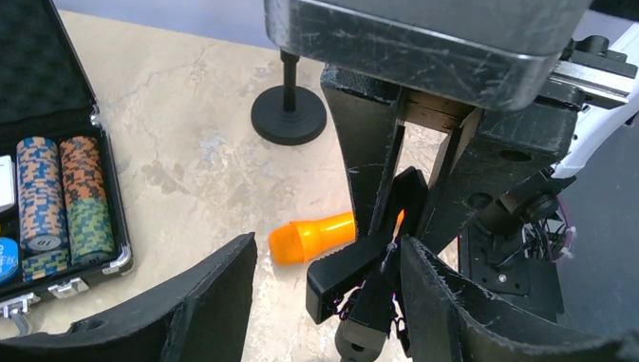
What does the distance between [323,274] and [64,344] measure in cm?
9.6

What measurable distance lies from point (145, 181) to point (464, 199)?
0.48 metres

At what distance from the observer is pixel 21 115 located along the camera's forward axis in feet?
1.68

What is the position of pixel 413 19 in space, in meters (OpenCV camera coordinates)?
(0.015, -0.025, 0.063)

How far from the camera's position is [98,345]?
57 millimetres

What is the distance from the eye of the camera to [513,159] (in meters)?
0.10

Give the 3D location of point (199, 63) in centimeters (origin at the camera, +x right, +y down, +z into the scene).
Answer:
(-19.0, -18.9, 66.6)

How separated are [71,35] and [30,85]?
233 mm

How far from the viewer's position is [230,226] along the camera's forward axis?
50.4 centimetres

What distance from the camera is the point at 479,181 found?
117 millimetres

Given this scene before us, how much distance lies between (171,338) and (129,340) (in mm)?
12

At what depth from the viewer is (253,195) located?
1.741ft

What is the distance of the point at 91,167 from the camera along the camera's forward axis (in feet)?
1.60

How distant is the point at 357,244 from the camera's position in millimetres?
156

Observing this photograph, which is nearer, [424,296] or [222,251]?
[424,296]

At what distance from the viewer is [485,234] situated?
0.50m

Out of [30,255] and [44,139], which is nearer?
[30,255]

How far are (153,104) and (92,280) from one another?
0.27m

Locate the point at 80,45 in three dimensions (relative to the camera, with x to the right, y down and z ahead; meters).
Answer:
(-0.378, -0.215, 0.669)

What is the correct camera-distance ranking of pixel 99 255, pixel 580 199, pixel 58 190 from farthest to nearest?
1. pixel 580 199
2. pixel 58 190
3. pixel 99 255

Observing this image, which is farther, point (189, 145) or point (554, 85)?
point (189, 145)

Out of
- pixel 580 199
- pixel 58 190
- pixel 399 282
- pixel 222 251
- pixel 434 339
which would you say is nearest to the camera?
pixel 434 339

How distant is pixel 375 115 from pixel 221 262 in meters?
0.06
